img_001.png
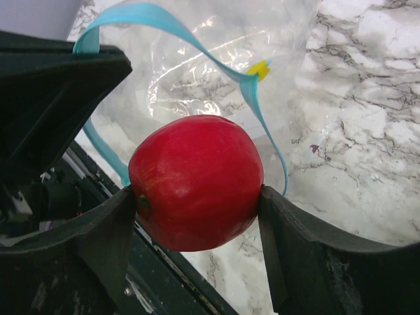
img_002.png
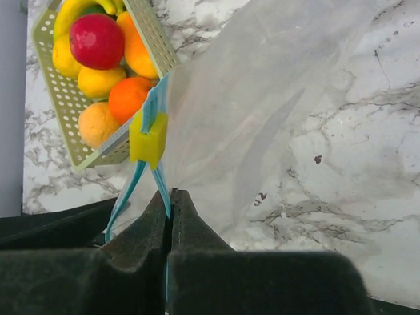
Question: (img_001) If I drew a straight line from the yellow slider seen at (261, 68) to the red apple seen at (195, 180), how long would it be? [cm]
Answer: 8.4

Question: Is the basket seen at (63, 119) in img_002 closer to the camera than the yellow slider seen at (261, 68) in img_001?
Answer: No

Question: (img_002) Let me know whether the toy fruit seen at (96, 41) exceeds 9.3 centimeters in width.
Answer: No

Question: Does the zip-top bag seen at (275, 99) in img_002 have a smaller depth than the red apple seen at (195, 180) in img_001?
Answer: No

